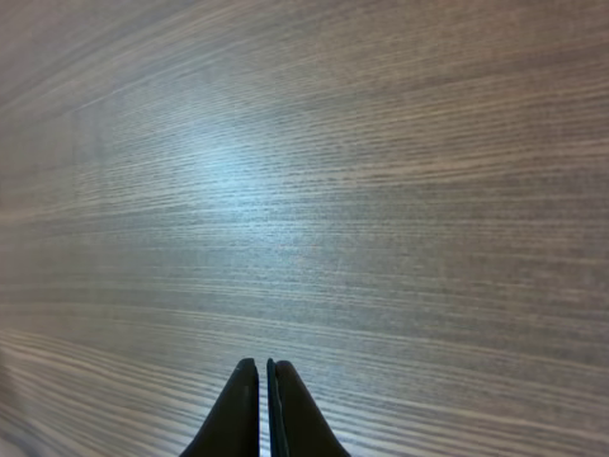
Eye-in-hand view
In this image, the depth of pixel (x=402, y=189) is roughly 232 mm.
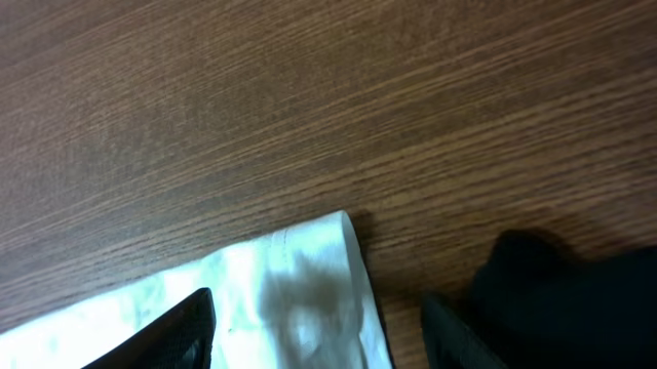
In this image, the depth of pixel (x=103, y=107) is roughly 164 mm.
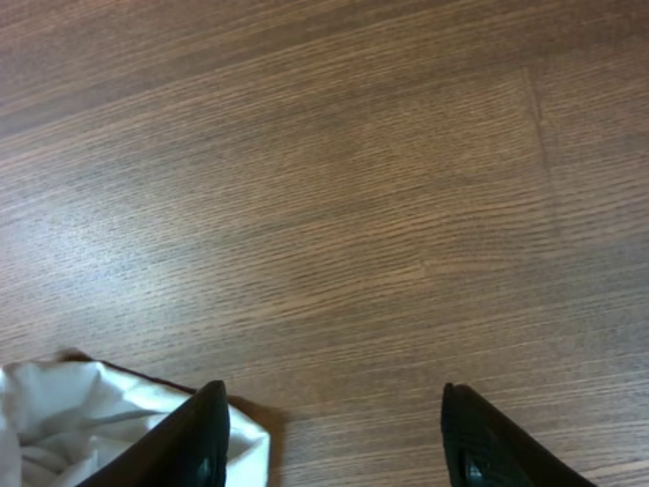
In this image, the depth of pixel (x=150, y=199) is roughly 266 mm.
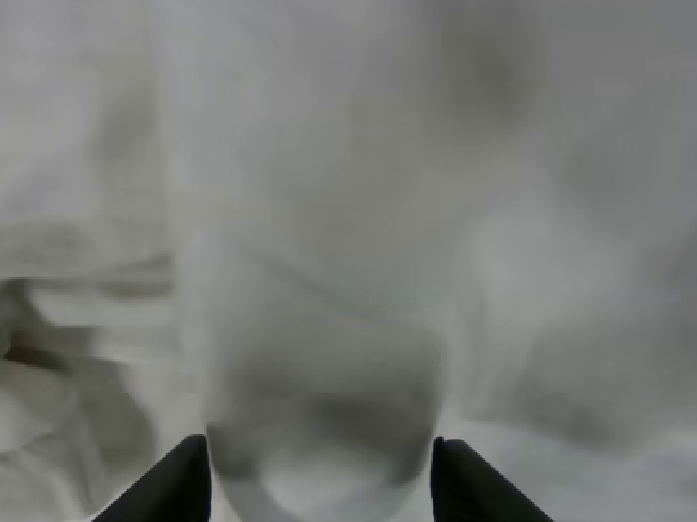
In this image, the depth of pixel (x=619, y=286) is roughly 134 mm.
